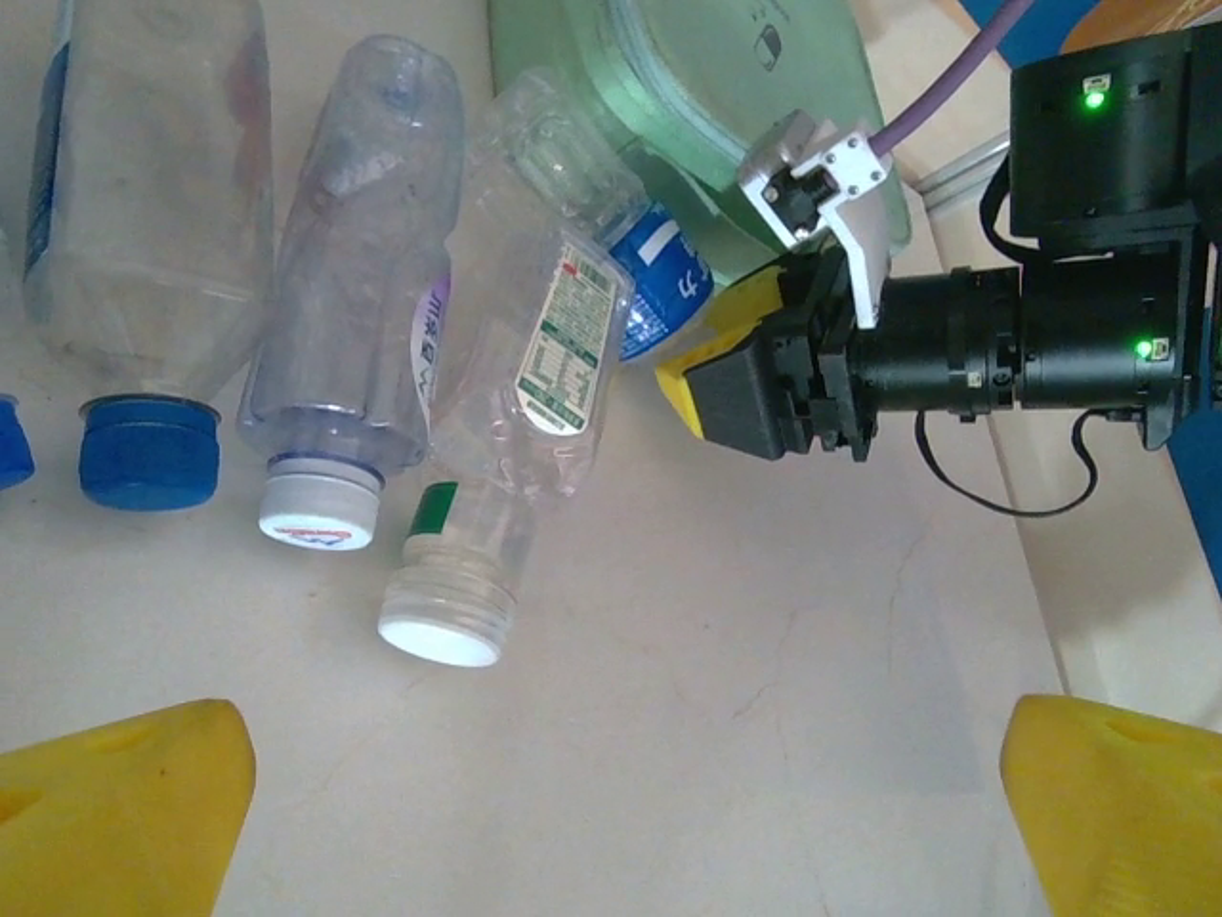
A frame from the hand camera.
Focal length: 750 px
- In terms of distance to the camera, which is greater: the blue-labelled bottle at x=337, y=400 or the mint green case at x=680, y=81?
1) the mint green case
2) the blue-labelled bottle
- 1)
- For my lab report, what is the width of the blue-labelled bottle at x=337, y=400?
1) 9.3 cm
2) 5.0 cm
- 2)
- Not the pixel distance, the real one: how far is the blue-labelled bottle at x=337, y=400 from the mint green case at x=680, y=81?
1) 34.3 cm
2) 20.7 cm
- 2)
